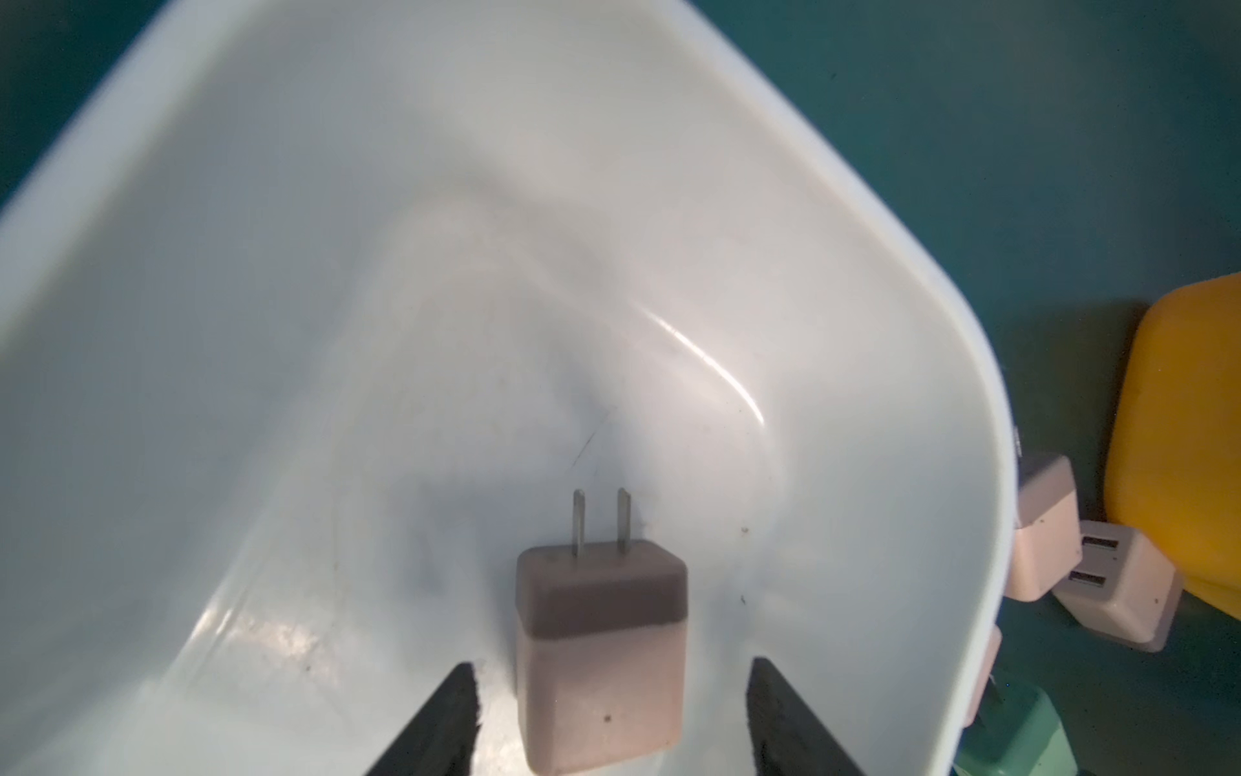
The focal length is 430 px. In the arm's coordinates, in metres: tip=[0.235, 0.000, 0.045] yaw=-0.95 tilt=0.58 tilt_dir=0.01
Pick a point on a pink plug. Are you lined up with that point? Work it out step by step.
Pink plug: pixel (601, 645)
Spot straight below the gripper: (611, 653)
Offset right in the image ≈ -0.002 m
Offset up in the image ≈ 0.002 m
Image right, in the arm's axes = (cos(yaw), sin(yaw)) = (cos(-0.95), sin(-0.95)) = (0.582, -0.813)
Image up, in the arm's axes = (-sin(yaw), cos(yaw)) = (0.813, 0.582)
Move = offset right × image right + offset up × image up = -0.002 × (0.582, -0.813) + 0.002 × (0.813, 0.582) = (0.000, 0.003) m
New position = tip + move = (0.235, 0.000) + (0.000, 0.003) = (0.235, 0.003) m
Distance to move = √(0.000² + 0.003²) = 0.003 m
Lined up (within 0.02 m)? 0.003 < 0.02, so yes
